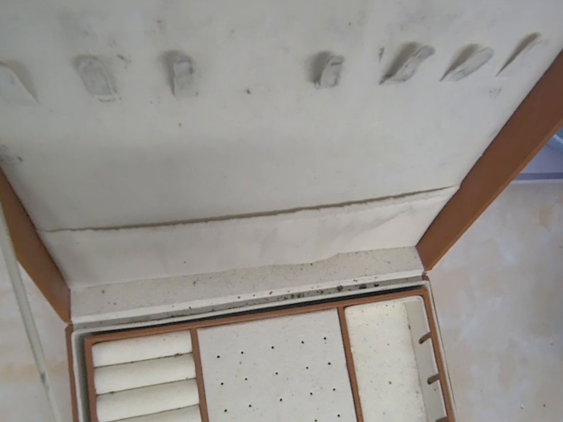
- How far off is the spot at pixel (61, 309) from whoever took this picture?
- 0.21 m
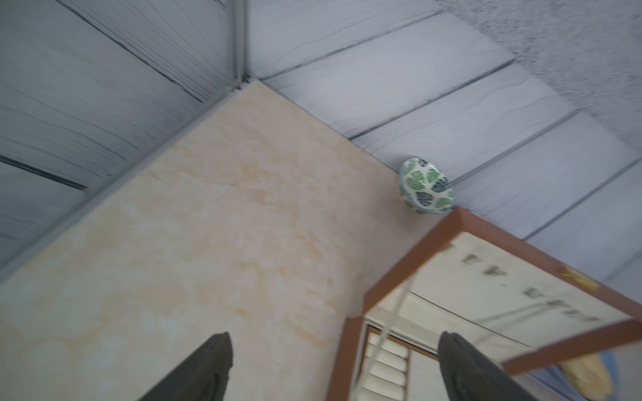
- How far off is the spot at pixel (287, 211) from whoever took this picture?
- 0.38 m
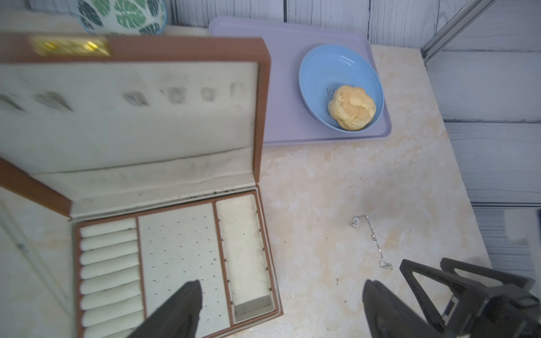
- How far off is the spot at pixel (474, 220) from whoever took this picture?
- 0.45 m
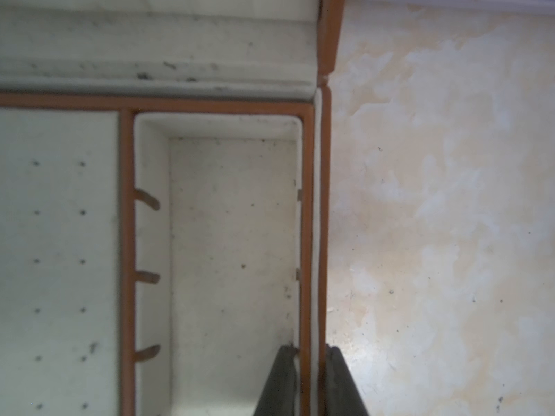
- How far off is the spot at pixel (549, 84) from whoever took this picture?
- 0.13 m
